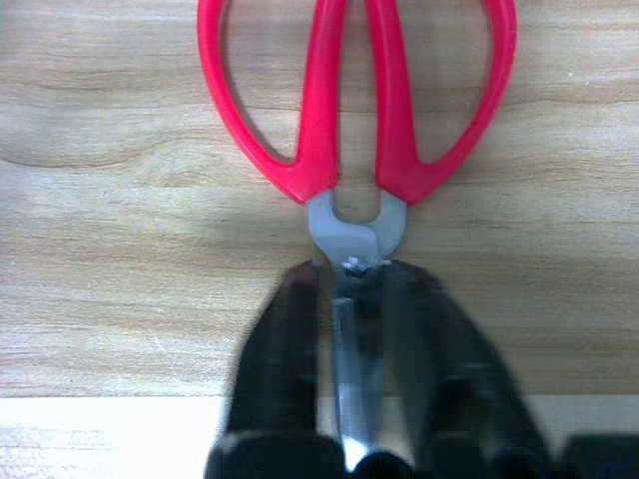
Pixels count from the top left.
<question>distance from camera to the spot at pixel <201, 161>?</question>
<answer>Estimated at 12 cm.</answer>
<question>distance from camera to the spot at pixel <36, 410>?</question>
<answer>Estimated at 11 cm.</answer>
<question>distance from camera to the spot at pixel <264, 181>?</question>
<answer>Estimated at 12 cm.</answer>
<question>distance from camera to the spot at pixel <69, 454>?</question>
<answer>Estimated at 11 cm.</answer>
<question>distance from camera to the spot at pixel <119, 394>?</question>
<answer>Estimated at 11 cm.</answer>
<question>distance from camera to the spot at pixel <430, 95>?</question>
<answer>Estimated at 12 cm.</answer>
